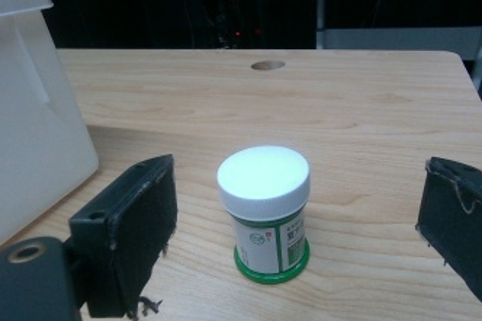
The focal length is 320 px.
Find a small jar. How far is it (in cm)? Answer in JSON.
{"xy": [263, 173], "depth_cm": 13.9}
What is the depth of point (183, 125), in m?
0.306
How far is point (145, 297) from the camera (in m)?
0.151
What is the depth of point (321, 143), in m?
0.259
